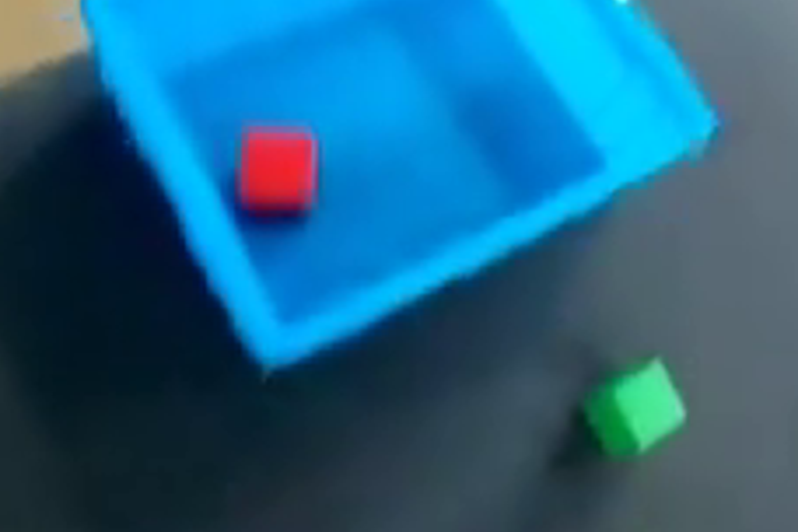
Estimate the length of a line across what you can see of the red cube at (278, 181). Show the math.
Actual size ≈ 3.7 cm
Edges: (278, 127), (278, 215)
Size in pixels = 215 − 127 = 88 px
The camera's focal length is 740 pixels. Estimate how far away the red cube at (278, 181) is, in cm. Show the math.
Depth = focal length × actual size / size in pixels = 740 × 3.7 / 88 = 31.1 cm
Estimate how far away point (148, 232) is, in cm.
31.4
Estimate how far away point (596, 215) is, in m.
0.348
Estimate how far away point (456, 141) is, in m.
0.343
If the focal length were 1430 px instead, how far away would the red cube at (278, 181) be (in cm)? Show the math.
Depth = focal length × actual size / size in pixels = 1430 × 3.7 / 88 = 60.1 cm
